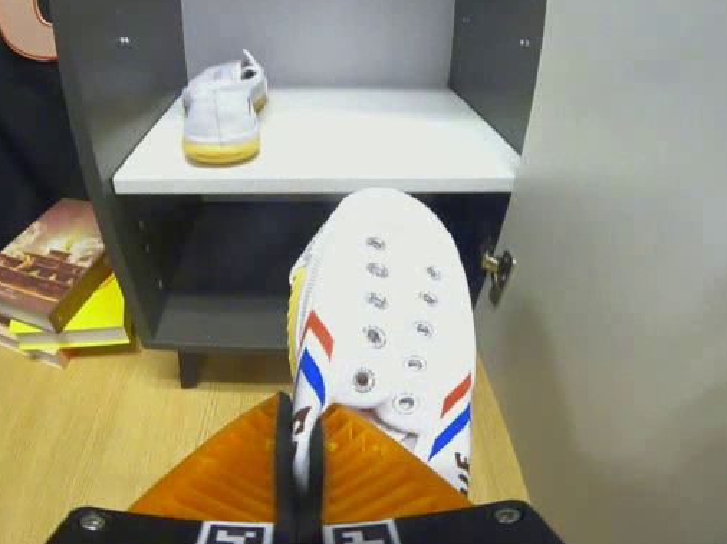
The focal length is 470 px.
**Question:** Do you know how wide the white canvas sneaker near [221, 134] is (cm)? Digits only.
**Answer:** 5.4

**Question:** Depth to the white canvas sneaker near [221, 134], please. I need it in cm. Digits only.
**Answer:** 33.2

